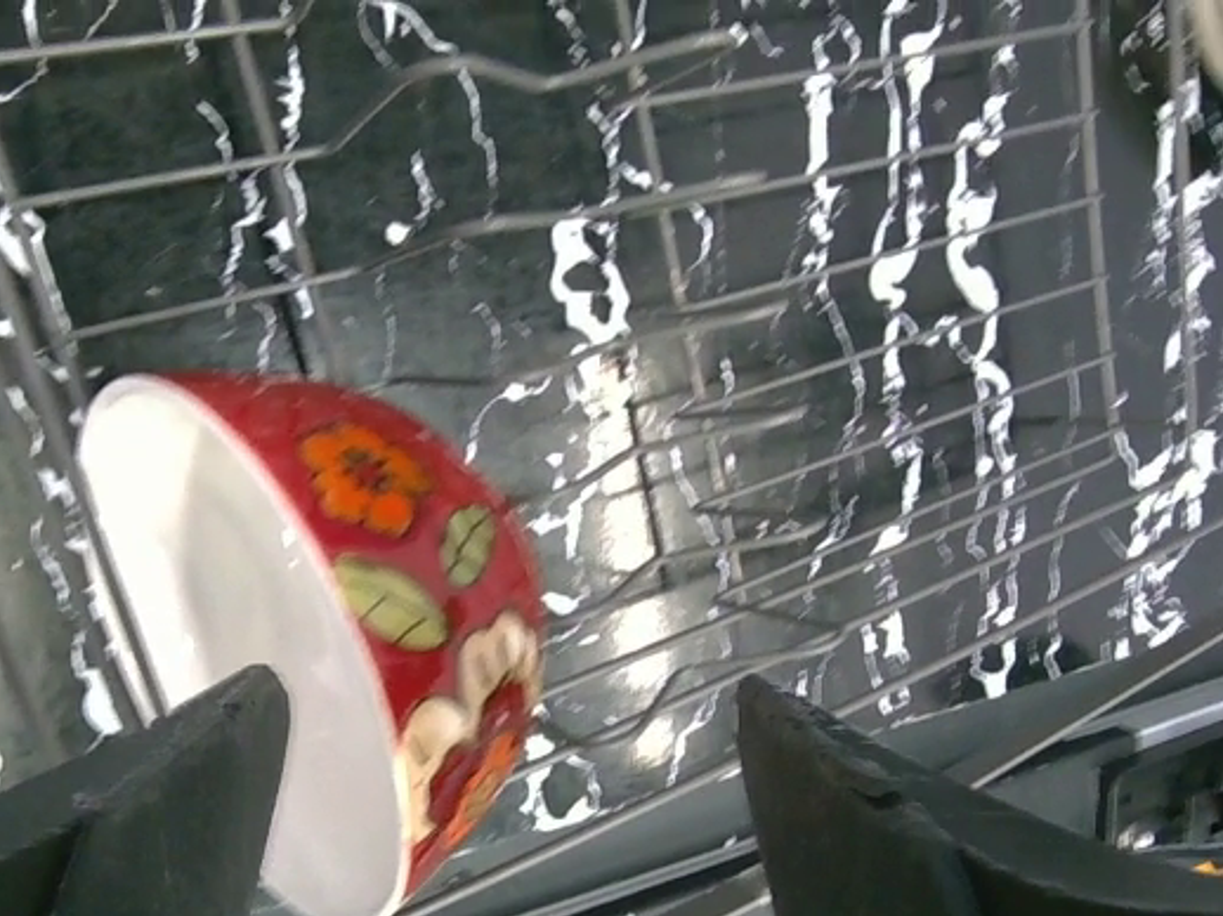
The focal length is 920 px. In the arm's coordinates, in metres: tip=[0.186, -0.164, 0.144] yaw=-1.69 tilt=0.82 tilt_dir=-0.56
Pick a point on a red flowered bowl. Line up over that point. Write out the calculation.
Red flowered bowl: pixel (291, 525)
Going straight down, the gripper lands at: (488, 677)
Gap right in the image ~ -0.032 m
Gap up in the image ~ 0.027 m
Image right, in the arm's axes = (cos(yaw), sin(yaw)) = (cos(-1.69), sin(-1.69)) = (-0.119, -0.993)
Image up, in the arm's axes = (-sin(yaw), cos(yaw)) = (0.993, -0.119)
Move = gap right * image right + gap up * image up = -0.032 * (-0.119, -0.993) + 0.027 * (0.993, -0.119) = (0.031, 0.029) m
Target = tip + move = (0.186, -0.164) + (0.031, 0.029) = (0.217, -0.135) m
Length of the move = sqrt(0.031**2 + 0.029**2) = 0.042 m
Lined up already (within 0.02 m)? 0.042 >= 0.02, so no
